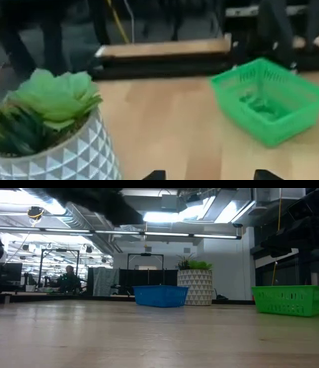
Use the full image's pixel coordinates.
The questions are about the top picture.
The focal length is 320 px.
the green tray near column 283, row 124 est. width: 16.6 centimetres.
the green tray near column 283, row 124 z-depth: 42.6 centimetres.
